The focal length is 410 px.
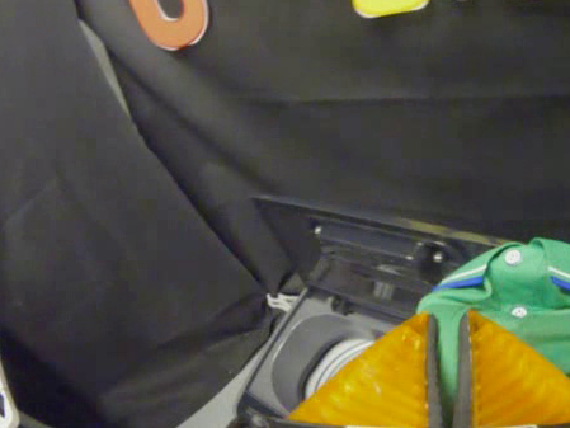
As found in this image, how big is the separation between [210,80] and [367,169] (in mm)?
435

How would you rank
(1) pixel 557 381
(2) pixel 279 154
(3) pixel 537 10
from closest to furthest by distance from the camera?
(1) pixel 557 381, (3) pixel 537 10, (2) pixel 279 154

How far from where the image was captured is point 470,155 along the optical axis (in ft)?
2.10

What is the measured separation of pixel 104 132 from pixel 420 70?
917 mm

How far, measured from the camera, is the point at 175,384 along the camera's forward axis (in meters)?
1.41

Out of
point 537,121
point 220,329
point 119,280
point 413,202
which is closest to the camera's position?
point 537,121

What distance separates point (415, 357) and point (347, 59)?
0.61m

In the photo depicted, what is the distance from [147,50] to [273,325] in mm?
1128

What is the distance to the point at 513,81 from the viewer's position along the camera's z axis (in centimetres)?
47.0

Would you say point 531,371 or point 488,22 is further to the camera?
point 488,22

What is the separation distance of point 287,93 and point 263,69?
75 millimetres

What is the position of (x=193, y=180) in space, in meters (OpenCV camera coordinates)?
(-0.294, -0.105, 1.265)

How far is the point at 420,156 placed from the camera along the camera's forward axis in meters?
0.71

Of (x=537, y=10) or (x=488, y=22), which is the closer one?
(x=537, y=10)

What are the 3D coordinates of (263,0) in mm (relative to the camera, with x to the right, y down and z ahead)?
(-70, -405, 621)

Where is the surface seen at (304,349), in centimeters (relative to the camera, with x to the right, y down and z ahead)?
(1.1, 23.3, 59.1)

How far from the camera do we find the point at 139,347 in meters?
1.34

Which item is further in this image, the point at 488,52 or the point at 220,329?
the point at 220,329

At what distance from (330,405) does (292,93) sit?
74.8cm

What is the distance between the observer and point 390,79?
0.60m

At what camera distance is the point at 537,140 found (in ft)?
1.73

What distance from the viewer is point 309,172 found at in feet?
3.16

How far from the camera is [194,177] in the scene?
4.128ft
